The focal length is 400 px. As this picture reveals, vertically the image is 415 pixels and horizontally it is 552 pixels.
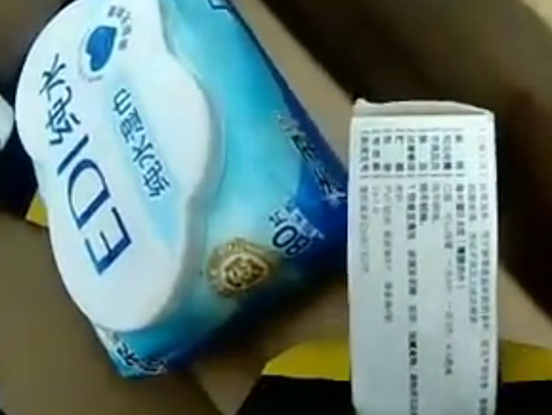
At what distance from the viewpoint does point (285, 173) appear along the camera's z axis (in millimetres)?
95

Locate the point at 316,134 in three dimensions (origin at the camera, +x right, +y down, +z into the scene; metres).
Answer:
(0.011, -0.021, 0.113)

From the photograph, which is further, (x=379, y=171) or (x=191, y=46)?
(x=191, y=46)

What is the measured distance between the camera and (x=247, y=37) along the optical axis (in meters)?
0.116

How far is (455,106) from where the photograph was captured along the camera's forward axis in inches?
2.58

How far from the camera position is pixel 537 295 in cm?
11.0

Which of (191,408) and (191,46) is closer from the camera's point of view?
(191,46)

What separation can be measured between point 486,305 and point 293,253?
0.050m

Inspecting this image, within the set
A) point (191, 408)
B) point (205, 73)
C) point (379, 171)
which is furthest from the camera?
point (191, 408)

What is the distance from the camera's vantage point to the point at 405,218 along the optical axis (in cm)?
6.8

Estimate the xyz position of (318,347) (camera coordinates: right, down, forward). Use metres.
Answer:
(0.009, 0.036, 0.100)

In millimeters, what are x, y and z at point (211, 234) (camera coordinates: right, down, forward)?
(-16, 7, 96)

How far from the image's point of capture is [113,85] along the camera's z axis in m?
0.105

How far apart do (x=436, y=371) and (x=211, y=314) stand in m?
0.062

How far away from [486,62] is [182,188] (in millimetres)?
71

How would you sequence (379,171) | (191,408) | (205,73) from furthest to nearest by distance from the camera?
(191,408) > (205,73) > (379,171)

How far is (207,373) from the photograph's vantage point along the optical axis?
0.156 m

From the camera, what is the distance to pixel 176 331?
109 mm

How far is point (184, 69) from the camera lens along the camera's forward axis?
0.096 metres

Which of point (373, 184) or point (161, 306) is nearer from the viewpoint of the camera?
point (373, 184)

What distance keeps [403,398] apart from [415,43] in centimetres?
7.3

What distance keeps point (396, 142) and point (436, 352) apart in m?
0.039
